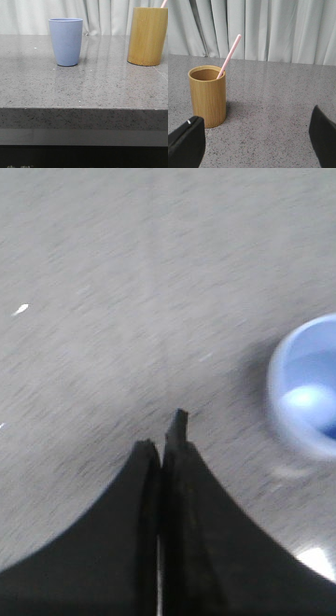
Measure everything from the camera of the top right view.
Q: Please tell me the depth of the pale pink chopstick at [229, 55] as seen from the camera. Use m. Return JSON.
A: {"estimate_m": 0.382}
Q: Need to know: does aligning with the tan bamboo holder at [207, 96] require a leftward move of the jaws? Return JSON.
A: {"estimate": true}
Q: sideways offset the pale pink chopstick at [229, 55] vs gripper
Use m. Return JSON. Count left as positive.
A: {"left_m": 0.056}
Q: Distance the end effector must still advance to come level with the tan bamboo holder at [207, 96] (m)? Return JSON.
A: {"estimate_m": 0.241}
